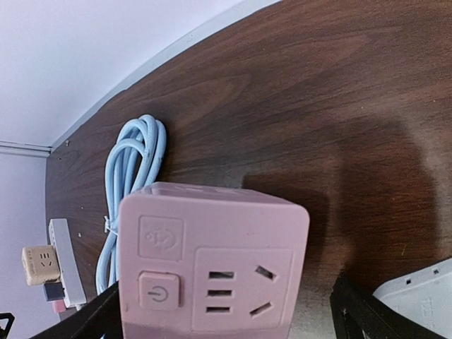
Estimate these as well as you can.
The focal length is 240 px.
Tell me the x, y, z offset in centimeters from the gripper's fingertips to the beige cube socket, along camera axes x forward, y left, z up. (18.8, 30.6, -9.5)
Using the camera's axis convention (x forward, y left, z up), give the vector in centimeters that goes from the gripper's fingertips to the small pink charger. (-3.0, 0.6, 3.1)
